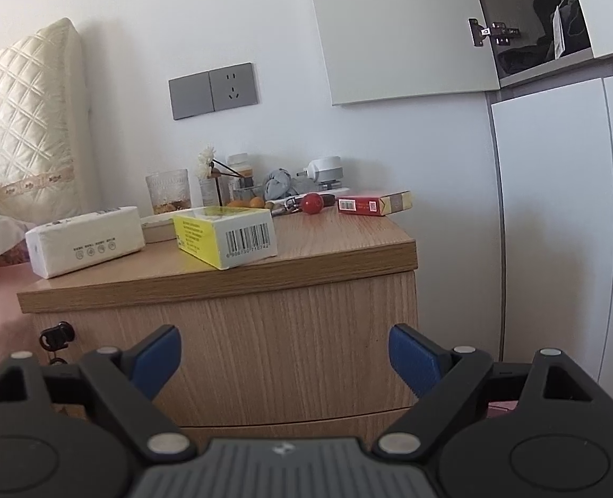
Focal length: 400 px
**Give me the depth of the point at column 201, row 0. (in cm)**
The depth is 66.5cm.

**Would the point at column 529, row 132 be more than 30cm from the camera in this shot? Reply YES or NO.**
YES.

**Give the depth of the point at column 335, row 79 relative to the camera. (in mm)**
It's roughly 688mm from the lens.

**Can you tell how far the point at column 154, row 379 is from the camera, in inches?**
Around 4.2in.

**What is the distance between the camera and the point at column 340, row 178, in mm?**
The camera is 705mm from the point at column 340, row 178.

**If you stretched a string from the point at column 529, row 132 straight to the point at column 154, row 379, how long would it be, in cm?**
My estimate is 68.1cm.

